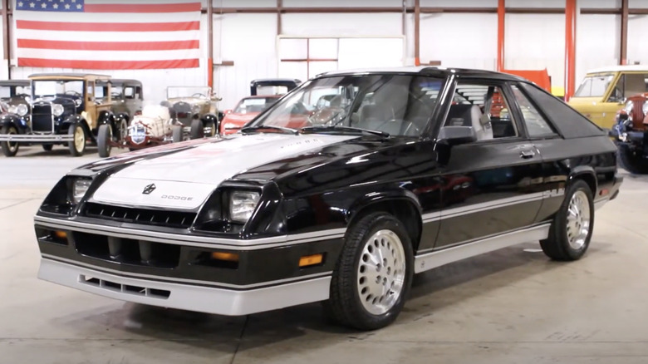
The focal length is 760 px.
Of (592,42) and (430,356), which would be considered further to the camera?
(592,42)

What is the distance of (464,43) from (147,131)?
34.9 ft

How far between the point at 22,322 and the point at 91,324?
0.37 meters

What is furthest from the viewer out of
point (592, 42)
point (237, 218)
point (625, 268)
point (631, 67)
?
point (592, 42)

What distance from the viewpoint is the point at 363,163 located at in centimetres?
366

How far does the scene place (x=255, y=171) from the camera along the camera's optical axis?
134 inches

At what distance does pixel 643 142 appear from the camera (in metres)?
10.9

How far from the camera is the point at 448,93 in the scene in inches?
170

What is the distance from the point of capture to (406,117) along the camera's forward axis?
427cm

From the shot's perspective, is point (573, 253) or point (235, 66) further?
point (235, 66)

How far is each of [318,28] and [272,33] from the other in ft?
4.47

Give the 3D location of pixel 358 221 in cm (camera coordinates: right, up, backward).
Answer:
(16, -19, -359)

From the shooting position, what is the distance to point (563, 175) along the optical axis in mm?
5078

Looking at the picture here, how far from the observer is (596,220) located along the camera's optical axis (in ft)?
24.1

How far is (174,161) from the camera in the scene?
378cm

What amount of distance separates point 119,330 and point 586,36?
68.1ft

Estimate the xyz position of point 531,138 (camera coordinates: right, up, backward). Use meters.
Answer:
(1.34, 0.28, -4.89)

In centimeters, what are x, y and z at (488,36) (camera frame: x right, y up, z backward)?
(478, 425, -2202)

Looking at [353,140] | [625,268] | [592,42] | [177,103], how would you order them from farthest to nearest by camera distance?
[592,42] → [177,103] → [625,268] → [353,140]

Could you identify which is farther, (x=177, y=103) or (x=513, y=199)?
(x=177, y=103)

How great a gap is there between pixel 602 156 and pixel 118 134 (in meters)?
14.5

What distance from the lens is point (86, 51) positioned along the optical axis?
72.7 ft

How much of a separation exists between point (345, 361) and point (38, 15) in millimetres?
21222
